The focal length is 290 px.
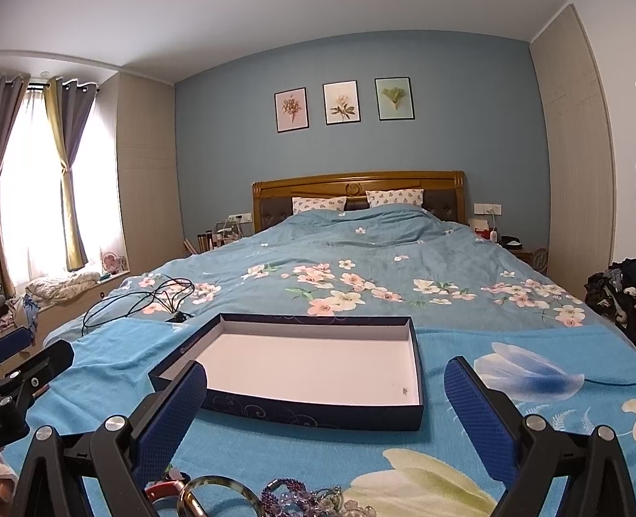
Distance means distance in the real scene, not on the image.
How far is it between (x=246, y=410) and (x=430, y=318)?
1.538ft

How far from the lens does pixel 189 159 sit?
2770mm

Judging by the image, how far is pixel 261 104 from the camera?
8.027 ft

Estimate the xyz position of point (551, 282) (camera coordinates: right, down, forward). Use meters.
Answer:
(0.802, 0.064, 0.771)

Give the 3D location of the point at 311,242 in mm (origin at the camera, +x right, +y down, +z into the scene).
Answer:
(-33, -76, 1413)

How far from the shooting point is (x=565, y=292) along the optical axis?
0.662 metres

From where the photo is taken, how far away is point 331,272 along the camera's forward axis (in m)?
0.959

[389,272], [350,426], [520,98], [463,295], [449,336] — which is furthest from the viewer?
[520,98]

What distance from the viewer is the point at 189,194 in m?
2.859

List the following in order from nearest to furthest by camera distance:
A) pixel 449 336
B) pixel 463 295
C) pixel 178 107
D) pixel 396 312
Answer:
pixel 449 336 < pixel 396 312 < pixel 463 295 < pixel 178 107

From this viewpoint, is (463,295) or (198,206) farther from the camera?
(198,206)

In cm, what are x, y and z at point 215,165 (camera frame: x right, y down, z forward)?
(-101.5, -93.8, 269.9)

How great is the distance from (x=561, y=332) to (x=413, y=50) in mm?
2593

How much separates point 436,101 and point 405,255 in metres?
1.655

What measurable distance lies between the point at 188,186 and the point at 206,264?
1.906 metres

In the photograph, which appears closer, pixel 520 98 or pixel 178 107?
pixel 520 98

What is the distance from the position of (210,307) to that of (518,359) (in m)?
0.706

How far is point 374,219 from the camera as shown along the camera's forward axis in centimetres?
199.7

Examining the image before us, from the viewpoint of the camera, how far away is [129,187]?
2204 mm

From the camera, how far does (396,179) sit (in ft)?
7.296

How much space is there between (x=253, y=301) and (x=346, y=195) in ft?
5.851

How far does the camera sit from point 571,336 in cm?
30.9
